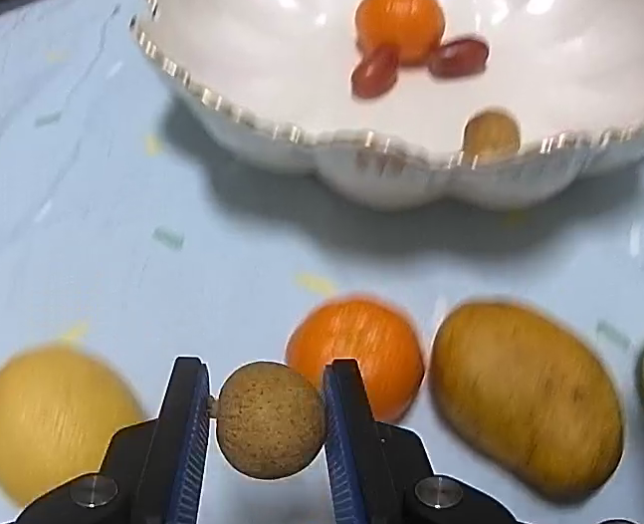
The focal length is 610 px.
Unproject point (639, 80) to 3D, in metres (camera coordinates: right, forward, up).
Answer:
(0.160, 0.267, 0.087)

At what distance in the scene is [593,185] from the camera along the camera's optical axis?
0.262m

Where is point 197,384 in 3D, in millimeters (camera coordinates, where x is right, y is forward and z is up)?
(-22, 108, -22)

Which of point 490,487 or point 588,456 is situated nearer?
point 588,456

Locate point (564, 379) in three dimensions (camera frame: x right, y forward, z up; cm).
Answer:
(7.5, 17.6, -3.6)

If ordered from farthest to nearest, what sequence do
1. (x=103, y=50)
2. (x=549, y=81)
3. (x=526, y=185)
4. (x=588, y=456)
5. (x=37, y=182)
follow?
(x=103, y=50) → (x=549, y=81) → (x=37, y=182) → (x=526, y=185) → (x=588, y=456)

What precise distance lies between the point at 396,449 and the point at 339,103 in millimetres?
230

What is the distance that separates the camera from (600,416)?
0.171 m

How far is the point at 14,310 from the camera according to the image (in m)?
0.230

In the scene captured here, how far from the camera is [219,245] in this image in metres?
0.252

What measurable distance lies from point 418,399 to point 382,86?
0.518 ft

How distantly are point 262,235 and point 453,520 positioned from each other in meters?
0.192

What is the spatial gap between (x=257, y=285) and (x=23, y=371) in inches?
4.01

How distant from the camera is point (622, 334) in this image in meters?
0.218

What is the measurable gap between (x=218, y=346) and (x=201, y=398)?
0.386ft

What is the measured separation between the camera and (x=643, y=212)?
25.0 centimetres

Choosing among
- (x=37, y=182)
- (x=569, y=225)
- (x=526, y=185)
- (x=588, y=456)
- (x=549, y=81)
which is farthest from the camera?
(x=549, y=81)

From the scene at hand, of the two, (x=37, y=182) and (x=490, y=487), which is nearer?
(x=490, y=487)

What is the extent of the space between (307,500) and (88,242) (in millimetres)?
145

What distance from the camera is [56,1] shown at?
1.266 ft

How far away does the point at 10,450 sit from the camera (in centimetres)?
15.1

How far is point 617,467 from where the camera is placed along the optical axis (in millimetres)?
186

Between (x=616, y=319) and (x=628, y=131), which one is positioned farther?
(x=616, y=319)
